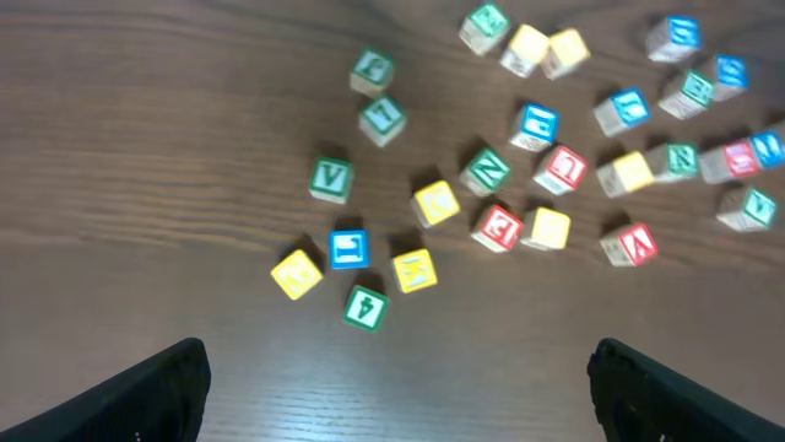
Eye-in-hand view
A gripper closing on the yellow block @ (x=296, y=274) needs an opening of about 0.03 m.
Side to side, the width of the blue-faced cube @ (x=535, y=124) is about 0.04 m.
